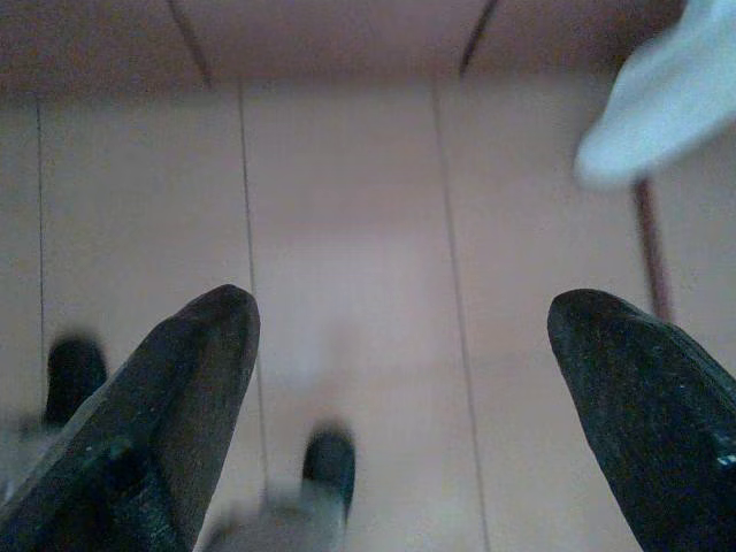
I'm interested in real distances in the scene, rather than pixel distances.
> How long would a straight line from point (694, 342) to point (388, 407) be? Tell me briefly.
Close to 62.0 cm.
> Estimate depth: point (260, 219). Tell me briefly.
About 67.6 cm from the camera.
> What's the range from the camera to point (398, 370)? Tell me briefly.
The depth is 67.1 cm.
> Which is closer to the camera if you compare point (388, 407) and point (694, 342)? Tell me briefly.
Point (694, 342) is the nearer one.
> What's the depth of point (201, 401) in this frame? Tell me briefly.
I'd estimate 7.1 cm.
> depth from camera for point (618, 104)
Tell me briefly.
The camera is 55.0 cm from point (618, 104).
